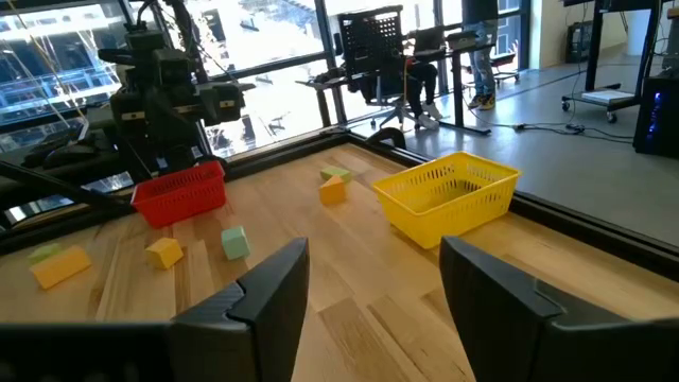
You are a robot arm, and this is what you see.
need width of the orange block at [69, 261]
In cm, please. Digits only.
Answer:
3.6
